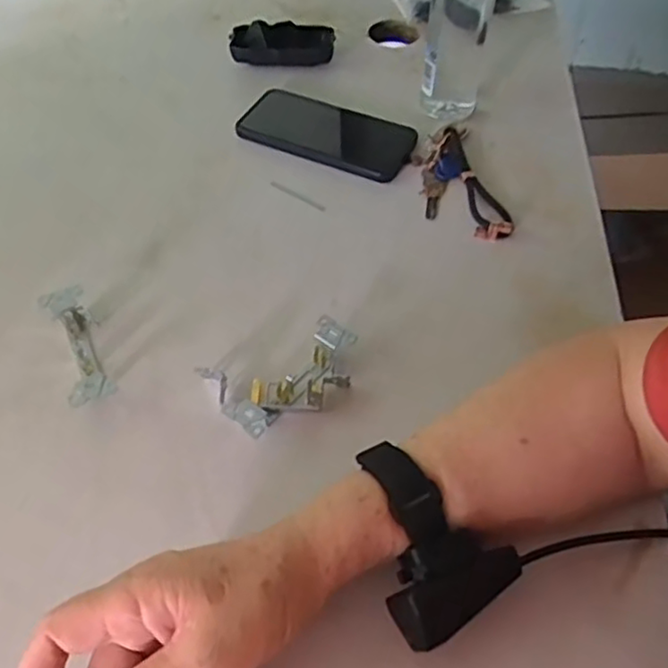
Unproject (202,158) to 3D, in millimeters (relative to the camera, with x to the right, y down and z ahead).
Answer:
(-126, -168, 623)

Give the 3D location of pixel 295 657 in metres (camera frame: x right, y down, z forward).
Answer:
(-0.020, 0.174, 0.348)

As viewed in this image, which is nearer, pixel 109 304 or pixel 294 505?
pixel 294 505

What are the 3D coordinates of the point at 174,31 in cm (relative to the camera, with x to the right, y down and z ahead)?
(-19.0, -35.9, 76.9)

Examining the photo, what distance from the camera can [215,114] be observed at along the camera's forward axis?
25.93 inches

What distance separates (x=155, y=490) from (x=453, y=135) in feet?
1.389

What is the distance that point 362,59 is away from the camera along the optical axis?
74.6 cm

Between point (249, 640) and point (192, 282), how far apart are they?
29.8 centimetres

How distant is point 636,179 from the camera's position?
1.235m

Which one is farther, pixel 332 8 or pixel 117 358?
pixel 332 8

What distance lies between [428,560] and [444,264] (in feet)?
0.888

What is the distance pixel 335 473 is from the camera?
41.5 centimetres

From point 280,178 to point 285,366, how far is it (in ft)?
0.690

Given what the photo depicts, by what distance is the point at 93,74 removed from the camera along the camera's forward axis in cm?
71.1

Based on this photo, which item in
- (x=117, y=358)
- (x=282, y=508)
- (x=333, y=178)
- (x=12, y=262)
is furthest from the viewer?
(x=333, y=178)

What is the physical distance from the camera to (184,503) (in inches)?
16.26

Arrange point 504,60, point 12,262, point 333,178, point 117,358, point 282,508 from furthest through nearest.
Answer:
point 504,60, point 333,178, point 12,262, point 117,358, point 282,508

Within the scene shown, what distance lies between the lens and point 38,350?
477mm

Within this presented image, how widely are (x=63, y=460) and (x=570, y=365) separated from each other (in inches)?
12.97

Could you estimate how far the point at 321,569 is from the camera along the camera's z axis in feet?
1.055

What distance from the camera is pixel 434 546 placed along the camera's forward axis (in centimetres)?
33.6

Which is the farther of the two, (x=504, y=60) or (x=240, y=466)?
(x=504, y=60)

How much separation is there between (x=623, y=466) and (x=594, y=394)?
0.048 meters
